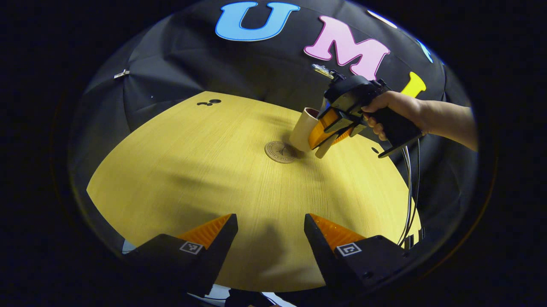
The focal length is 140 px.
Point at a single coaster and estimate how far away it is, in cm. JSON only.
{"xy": [280, 152], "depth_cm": 37.7}
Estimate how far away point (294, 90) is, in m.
0.565
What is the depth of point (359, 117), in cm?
21.7
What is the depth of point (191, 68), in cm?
43.2
